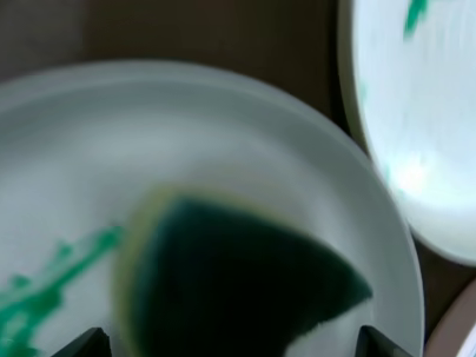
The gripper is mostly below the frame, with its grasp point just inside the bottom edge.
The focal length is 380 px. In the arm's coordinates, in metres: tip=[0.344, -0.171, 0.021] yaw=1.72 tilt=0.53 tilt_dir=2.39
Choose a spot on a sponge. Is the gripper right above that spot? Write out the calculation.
Sponge: at (231, 283)
Going straight down, the gripper lands at: (189, 304)
Offset right in the picture: about 0.015 m
Offset up in the picture: about 0.005 m
Picture right, in the arm's axes = (cos(yaw), sin(yaw)) = (cos(1.72), sin(1.72)) = (-0.149, 0.989)
Picture up, in the arm's axes = (-sin(yaw), cos(yaw)) = (-0.989, -0.149)
Move = offset right * picture right + offset up * picture up = 0.015 * (-0.149, 0.989) + 0.005 * (-0.989, -0.149) = (-0.007, 0.014) m
New position = tip + move = (0.344, -0.171) + (-0.007, 0.014) = (0.337, -0.157) m
Length of the move = sqrt((-0.007)^2 + 0.014^2) = 0.016 m
Lined up (within 0.02 m)? 0.016 < 0.02, so yes
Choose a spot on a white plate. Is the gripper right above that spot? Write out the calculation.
White plate: at (22, 169)
Going straight down, the gripper lands at: (189, 304)
Offset right in the picture: about -0.046 m
Offset up in the picture: about 0.043 m
Picture right, in the arm's axes = (cos(yaw), sin(yaw)) = (cos(1.72), sin(1.72)) = (-0.149, 0.989)
Picture up, in the arm's axes = (-sin(yaw), cos(yaw)) = (-0.989, -0.149)
Move = offset right * picture right + offset up * picture up = -0.046 * (-0.149, 0.989) + 0.043 * (-0.989, -0.149) = (-0.036, -0.052) m
New position = tip + move = (0.344, -0.171) + (-0.036, -0.052) = (0.308, -0.223) m
Length of the move = sqrt((-0.036)^2 + (-0.052)^2) = 0.063 m
Lined up (within 0.02 m)? 0.063 >= 0.02, so no
